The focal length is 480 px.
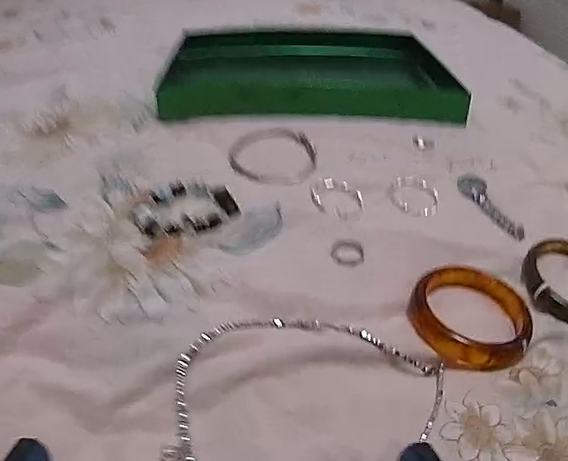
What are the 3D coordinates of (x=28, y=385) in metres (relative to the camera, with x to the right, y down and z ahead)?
(-0.128, 0.075, 0.209)

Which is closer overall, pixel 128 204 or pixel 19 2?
pixel 128 204

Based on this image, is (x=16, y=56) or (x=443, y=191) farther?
(x=16, y=56)

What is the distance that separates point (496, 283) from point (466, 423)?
0.103m

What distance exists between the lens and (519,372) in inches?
9.02

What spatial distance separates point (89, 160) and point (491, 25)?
856 mm

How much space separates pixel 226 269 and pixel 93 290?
0.077 m

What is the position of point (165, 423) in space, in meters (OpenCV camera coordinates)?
(-0.053, 0.088, 0.203)

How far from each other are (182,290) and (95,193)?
0.127 meters

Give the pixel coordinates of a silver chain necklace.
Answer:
(295,426)

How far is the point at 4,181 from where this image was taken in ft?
1.153

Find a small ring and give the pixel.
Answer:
[347,251]

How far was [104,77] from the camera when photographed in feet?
1.758

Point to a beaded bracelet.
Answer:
[184,208]

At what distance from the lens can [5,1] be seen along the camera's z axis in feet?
3.840

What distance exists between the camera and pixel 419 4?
955 mm

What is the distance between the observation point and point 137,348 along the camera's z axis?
9.09 inches

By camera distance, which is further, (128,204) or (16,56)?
(16,56)

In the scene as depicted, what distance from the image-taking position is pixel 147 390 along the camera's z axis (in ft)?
0.706

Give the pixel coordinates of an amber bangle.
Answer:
(471, 319)

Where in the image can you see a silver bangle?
[273,156]

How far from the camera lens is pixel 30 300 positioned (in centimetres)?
24.9

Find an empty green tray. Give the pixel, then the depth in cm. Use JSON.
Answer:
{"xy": [313, 97], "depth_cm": 42.9}
